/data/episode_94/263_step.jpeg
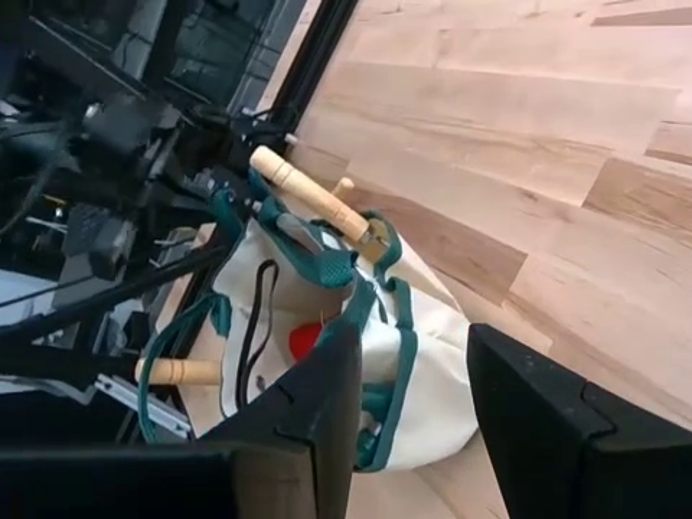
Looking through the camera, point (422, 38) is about 510mm away.
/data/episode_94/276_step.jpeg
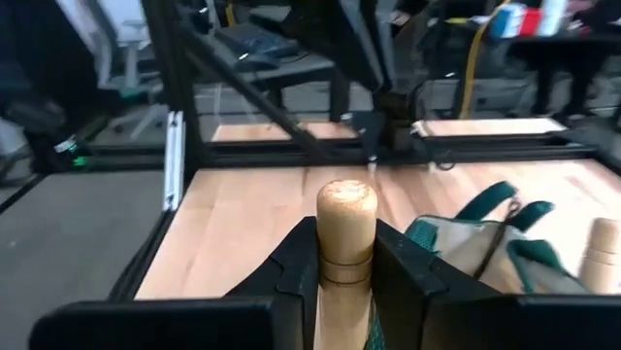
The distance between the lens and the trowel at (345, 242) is 82mm.
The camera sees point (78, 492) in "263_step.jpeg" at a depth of 36mm.
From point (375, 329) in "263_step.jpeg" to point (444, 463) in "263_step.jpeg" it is 148mm.
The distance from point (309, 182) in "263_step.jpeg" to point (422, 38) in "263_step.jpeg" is 289mm.
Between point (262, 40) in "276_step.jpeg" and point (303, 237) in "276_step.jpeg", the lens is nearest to point (303, 237) in "276_step.jpeg".
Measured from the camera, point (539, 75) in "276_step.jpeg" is 2615mm away.
